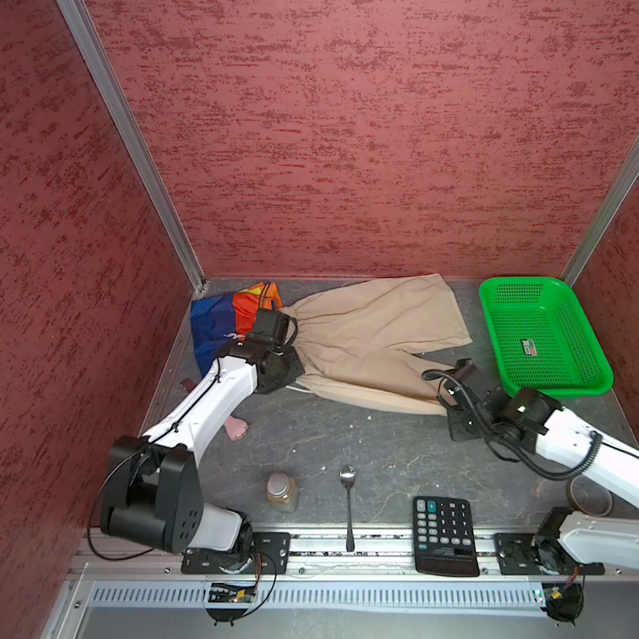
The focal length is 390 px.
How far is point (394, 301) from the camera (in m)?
1.171
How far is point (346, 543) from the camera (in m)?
0.766
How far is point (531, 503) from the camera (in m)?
0.822
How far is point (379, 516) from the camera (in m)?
0.802
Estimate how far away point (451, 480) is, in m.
0.850
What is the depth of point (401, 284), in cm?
120.5
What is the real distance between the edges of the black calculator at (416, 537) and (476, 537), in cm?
11.9
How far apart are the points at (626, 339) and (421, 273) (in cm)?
59.4
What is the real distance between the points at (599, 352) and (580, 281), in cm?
35.1
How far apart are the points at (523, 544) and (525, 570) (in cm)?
4.3
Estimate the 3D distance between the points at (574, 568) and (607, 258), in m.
0.793
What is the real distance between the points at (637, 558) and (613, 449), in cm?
18.2
